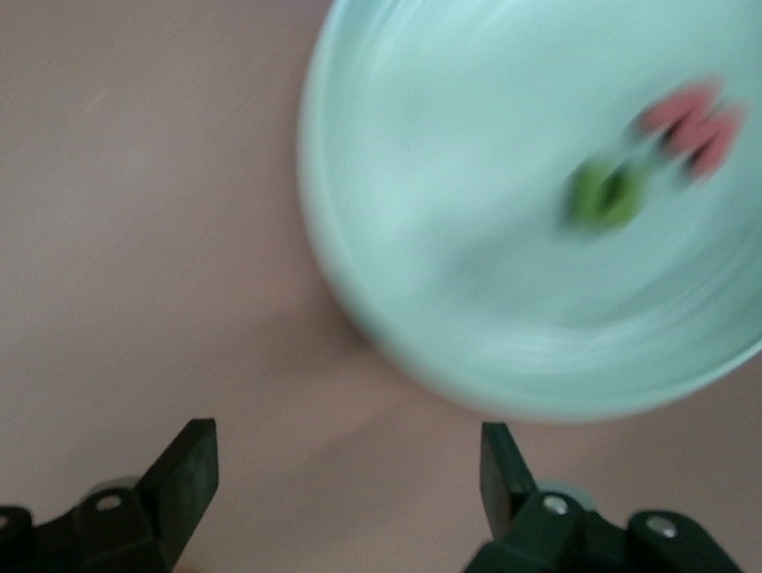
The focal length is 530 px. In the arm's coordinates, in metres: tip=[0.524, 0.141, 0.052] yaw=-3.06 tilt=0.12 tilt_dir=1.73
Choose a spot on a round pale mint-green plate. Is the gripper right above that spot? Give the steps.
Round pale mint-green plate: at (494, 56)
Where the gripper would land: (358, 360)
Error right in the picture ~ 0.050 m
Error up in the picture ~ 0.118 m
Picture right, in the arm's axes = (cos(yaw), sin(yaw)) = (cos(-3.06), sin(-3.06)) = (-0.997, -0.082)
Picture up, in the arm's axes = (-sin(yaw), cos(yaw)) = (0.082, -0.997)
Move = error right * picture right + error up * picture up = 0.050 * (-0.997, -0.082) + 0.118 * (0.082, -0.997) = (-0.040, -0.122) m
Goal = tip + move = (0.524, 0.141) + (-0.040, -0.122) = (0.484, 0.019) m
Distance to move = sqrt((-0.040)**2 + (-0.122)**2) = 0.128 m
Lined up (within 0.02 m)? 0.128 >= 0.02, so no
